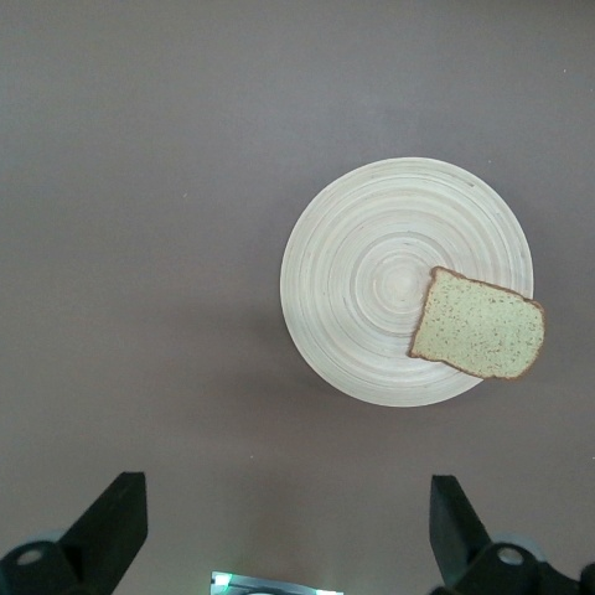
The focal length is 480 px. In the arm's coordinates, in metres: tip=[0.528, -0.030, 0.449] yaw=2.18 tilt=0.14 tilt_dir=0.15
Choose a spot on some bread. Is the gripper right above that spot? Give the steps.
Bread: at (484, 329)
Spot straight below the gripper: (335, 277)
Offset right in the picture ≈ 0.173 m
Offset up in the picture ≈ -0.057 m
Picture right, in the arm's axes = (cos(yaw), sin(yaw)) = (cos(2.18), sin(2.18)) = (-0.572, 0.820)
Picture up, in the arm's axes = (-sin(yaw), cos(yaw)) = (-0.820, -0.572)
Move = offset right * picture right + offset up * picture up = 0.173 * (-0.572, 0.820) + (-0.057) * (-0.820, -0.572) = (-0.052, 0.174) m
Goal = tip + move = (0.528, -0.030) + (-0.052, 0.174) = (0.476, 0.144) m
Length of the move = sqrt((-0.052)^2 + 0.174^2) = 0.182 m
Lined up (within 0.02 m)? 0.182 >= 0.02, so no
